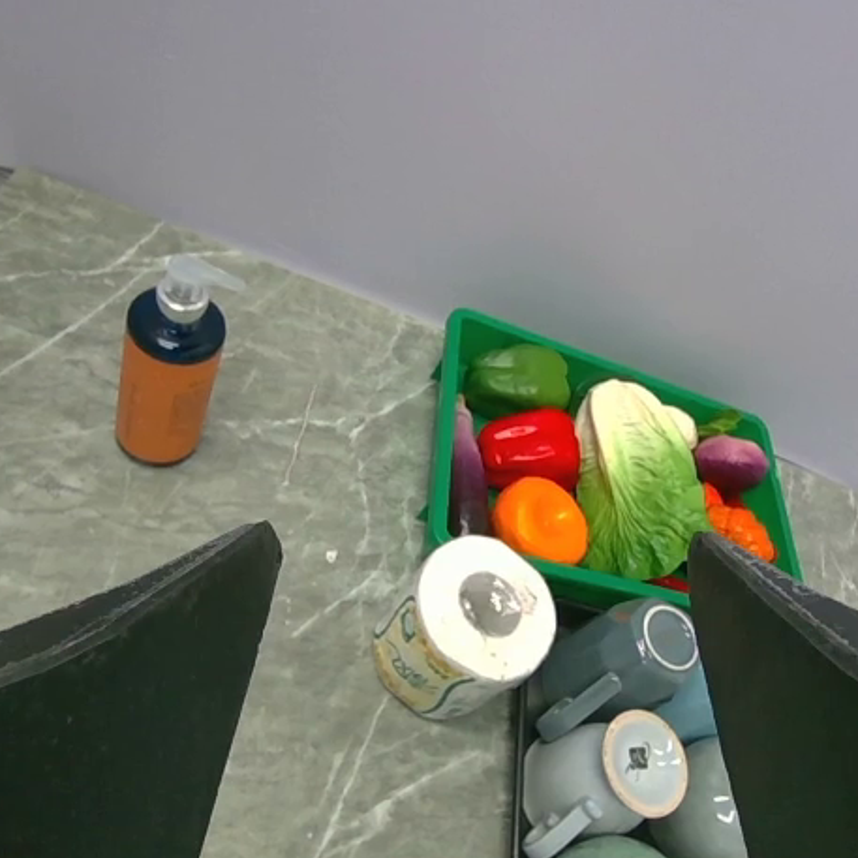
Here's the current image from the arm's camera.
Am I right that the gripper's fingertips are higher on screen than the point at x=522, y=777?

yes

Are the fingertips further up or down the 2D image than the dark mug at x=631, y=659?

up

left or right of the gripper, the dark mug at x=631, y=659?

right

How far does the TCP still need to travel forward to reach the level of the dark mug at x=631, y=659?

133 millimetres

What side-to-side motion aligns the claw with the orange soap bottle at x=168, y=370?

left: 201 millimetres

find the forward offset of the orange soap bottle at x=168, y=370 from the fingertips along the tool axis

233 millimetres

